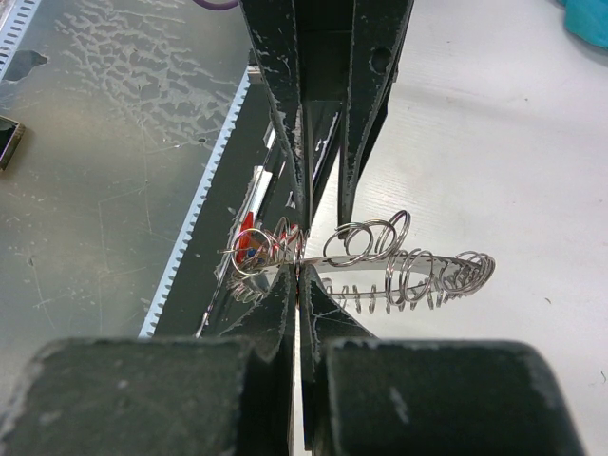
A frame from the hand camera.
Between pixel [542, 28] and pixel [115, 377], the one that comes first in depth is pixel [115, 377].
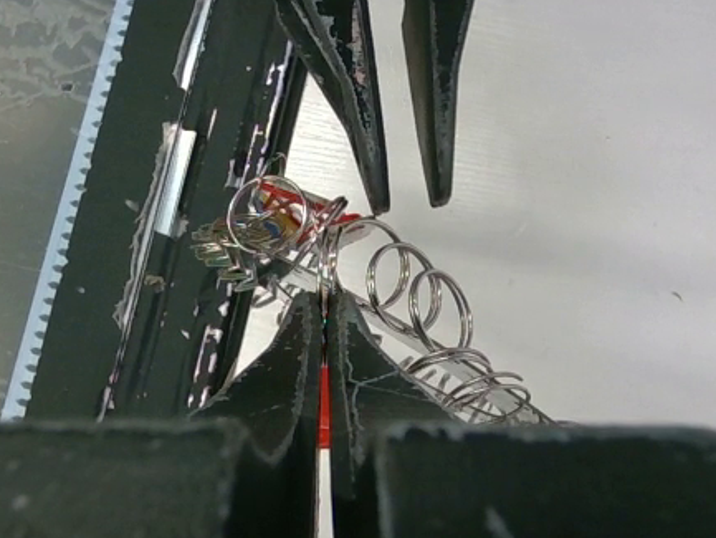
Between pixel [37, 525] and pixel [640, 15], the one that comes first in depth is pixel [37, 525].
